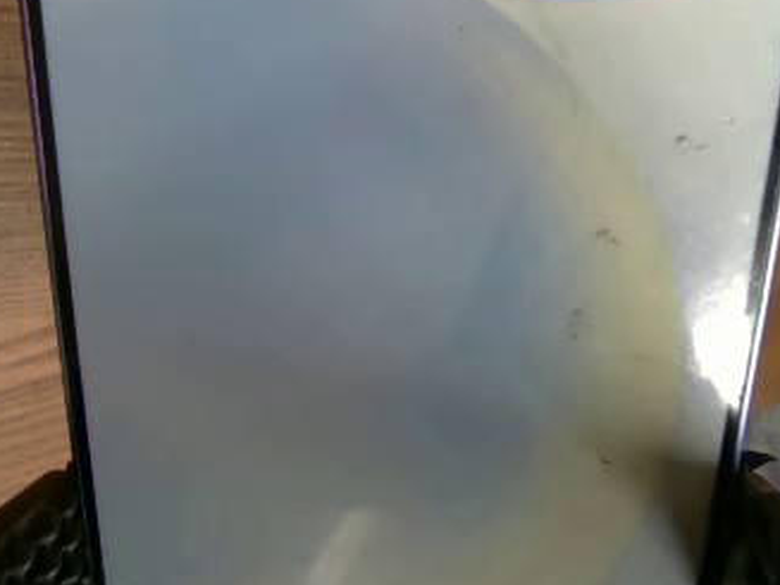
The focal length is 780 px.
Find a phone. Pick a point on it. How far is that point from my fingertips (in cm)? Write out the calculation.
Where the fingertips would meet: at (361, 517), depth ≈ 9.5 cm
Phone: at (423, 29), depth ≈ 7.3 cm
Ahead = object depth - fingertip depth = 7.3 - 9.5 = -2.2 cm
Right of the fingertips ≈ 0.6 cm
Down from the fingertips ≈ -5.4 cm
Total distance = sqrt(ahead^2 + right^2 + down^2) = sqrt((-2.2)^2 + 0.6^2 + (-5.4)^2) = 5.9 cm
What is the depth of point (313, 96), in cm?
7.5
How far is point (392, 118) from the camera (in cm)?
7.5
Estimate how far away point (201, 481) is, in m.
0.086
